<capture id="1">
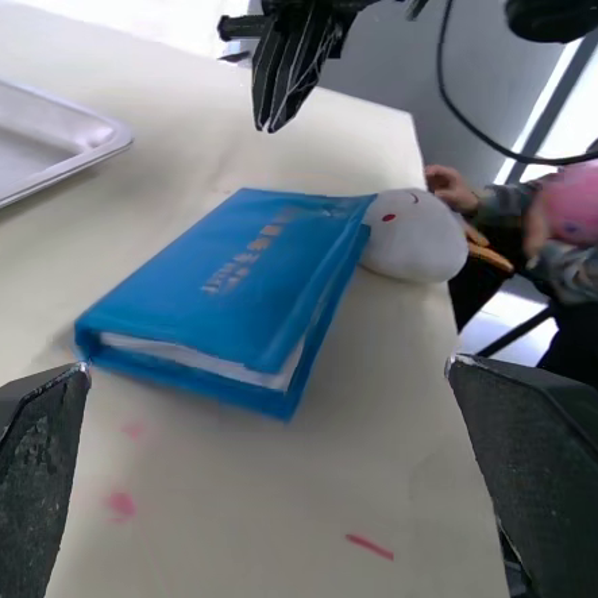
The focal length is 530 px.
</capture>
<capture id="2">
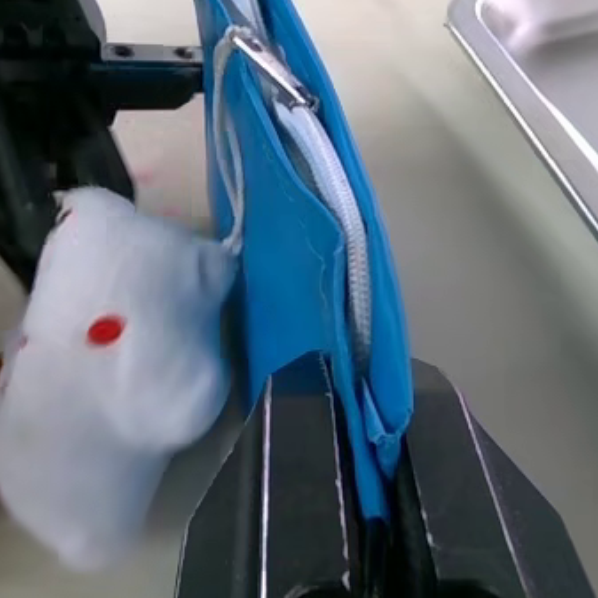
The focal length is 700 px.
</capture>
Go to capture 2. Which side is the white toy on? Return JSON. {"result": "left"}
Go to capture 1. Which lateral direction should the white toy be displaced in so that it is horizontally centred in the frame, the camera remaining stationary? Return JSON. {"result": "left"}
